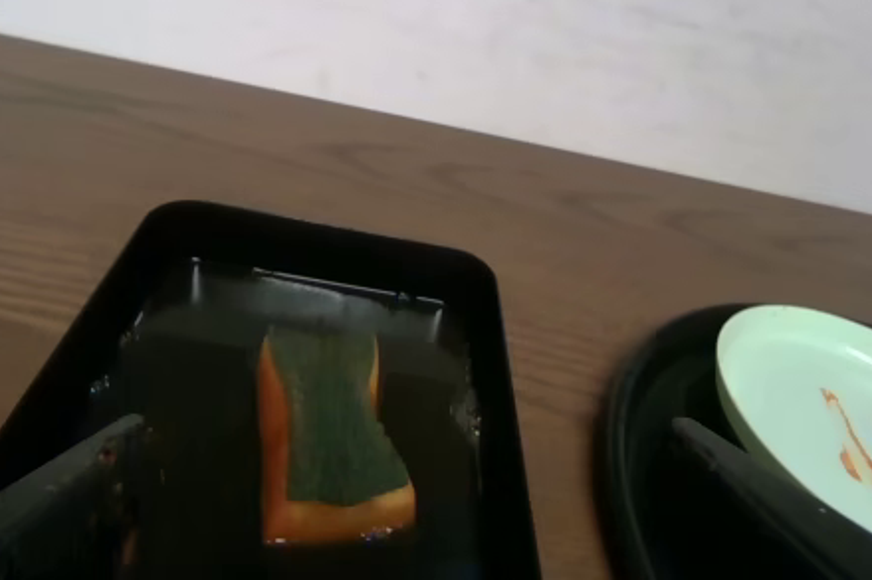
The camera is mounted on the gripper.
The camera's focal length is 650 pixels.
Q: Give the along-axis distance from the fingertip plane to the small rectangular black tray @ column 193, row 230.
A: 24.2 centimetres
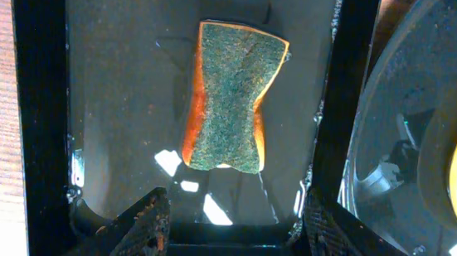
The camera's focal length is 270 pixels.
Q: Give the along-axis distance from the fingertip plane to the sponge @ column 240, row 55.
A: 8.3 centimetres
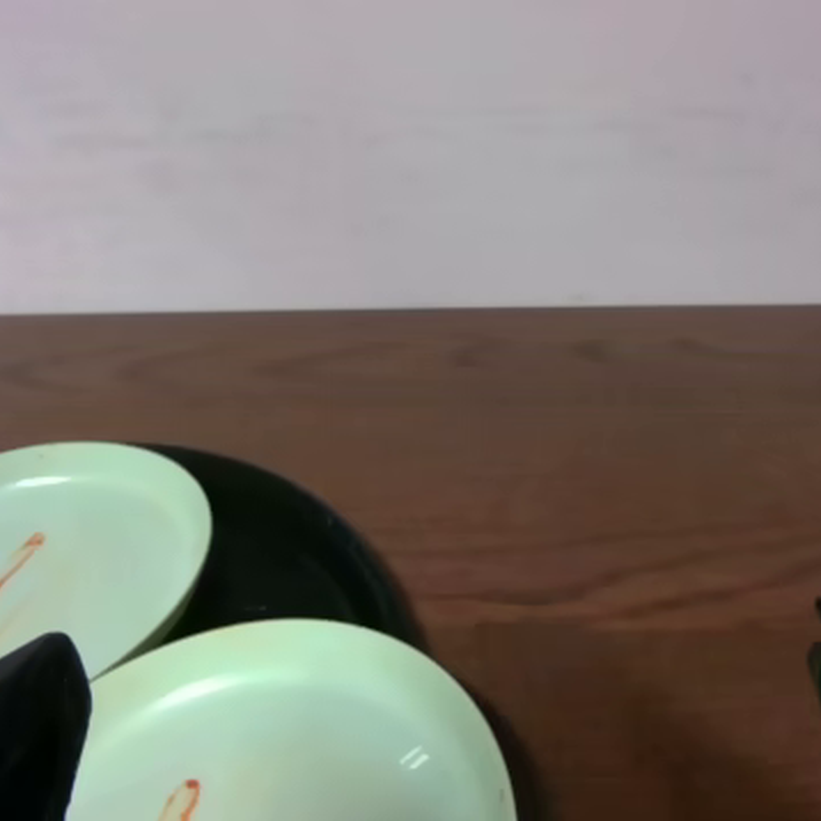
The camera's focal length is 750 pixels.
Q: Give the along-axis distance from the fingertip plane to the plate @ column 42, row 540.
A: 23.1 centimetres
